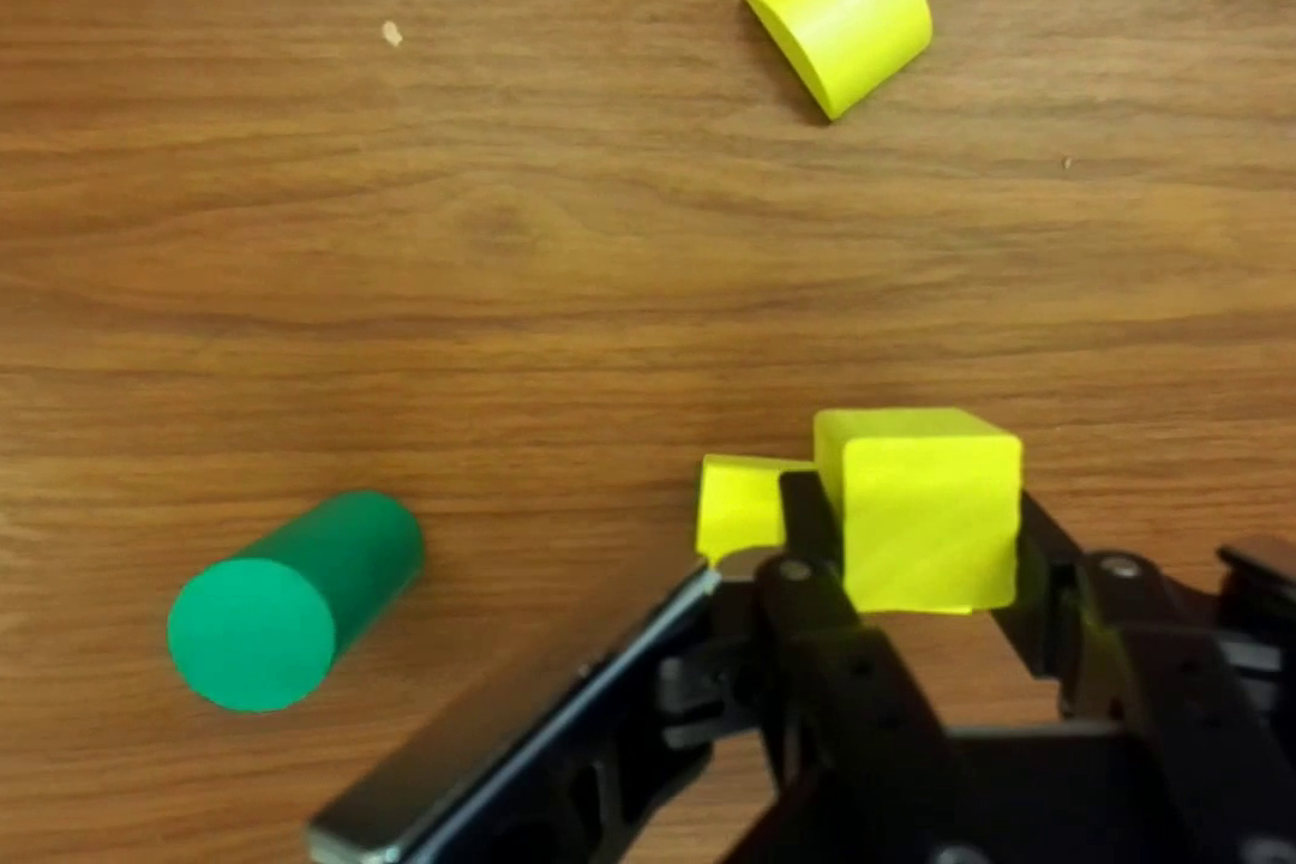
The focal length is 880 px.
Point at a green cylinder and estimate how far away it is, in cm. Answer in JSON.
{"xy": [277, 607], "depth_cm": 16.7}
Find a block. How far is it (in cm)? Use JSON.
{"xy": [918, 463], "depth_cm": 14.8}
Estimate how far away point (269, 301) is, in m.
0.218
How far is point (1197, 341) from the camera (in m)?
0.235
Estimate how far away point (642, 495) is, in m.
0.232
